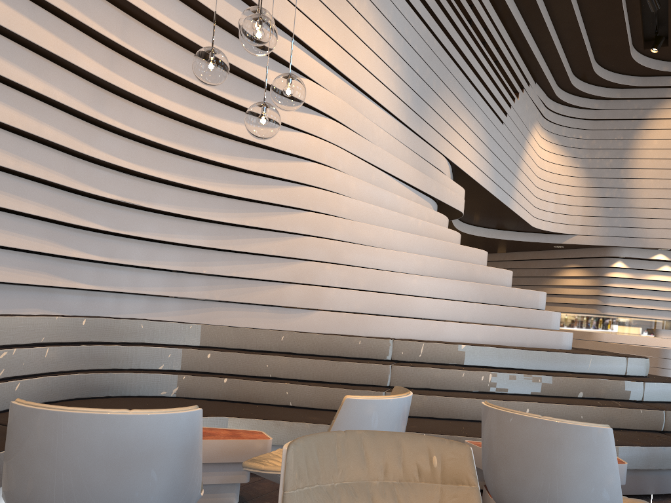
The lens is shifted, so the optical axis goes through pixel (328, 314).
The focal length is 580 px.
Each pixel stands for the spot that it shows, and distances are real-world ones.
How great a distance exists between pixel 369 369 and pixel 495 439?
189cm

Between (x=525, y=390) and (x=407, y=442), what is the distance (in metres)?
3.13

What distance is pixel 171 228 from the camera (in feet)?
12.5

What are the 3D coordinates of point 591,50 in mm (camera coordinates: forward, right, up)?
(9558, 4344, 4357)

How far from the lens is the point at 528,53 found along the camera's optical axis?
8.79 meters

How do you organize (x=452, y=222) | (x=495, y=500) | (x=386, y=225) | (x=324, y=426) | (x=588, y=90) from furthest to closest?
1. (x=588, y=90)
2. (x=452, y=222)
3. (x=386, y=225)
4. (x=324, y=426)
5. (x=495, y=500)

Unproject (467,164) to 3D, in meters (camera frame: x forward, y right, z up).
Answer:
(7.03, 1.69, 1.83)

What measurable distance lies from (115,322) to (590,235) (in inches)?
376

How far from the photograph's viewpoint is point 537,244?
11382 mm

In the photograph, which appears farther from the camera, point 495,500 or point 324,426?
point 324,426

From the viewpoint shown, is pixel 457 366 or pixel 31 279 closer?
pixel 31 279

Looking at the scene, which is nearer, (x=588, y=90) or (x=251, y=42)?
(x=251, y=42)

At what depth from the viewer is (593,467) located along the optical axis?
217cm

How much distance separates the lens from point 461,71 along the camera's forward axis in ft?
21.9

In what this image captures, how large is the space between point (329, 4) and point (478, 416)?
124 inches

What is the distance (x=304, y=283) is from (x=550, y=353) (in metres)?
2.15

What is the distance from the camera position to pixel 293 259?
440cm

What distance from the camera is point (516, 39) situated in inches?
331

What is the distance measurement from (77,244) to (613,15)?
8616mm

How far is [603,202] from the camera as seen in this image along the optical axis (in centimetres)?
1073

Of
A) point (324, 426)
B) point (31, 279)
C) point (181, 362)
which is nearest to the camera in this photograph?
point (31, 279)

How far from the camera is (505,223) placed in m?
10.4

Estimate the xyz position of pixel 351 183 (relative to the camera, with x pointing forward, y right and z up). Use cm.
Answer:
(456, 18, 103)
